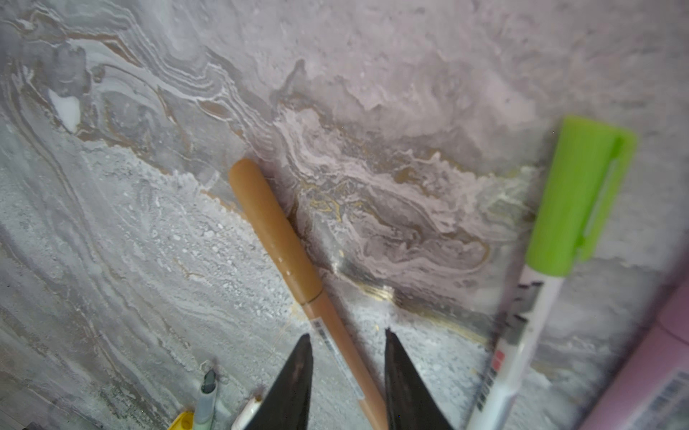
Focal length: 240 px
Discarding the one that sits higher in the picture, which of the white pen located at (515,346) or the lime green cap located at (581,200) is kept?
the white pen
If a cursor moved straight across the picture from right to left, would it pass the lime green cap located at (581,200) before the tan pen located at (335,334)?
yes
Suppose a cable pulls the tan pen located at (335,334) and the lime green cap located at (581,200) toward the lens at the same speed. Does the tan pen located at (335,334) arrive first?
no
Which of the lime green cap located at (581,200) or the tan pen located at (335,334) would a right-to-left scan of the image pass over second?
the tan pen
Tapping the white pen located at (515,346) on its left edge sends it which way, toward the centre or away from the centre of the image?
away from the centre
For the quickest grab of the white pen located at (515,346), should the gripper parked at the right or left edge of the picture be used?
right
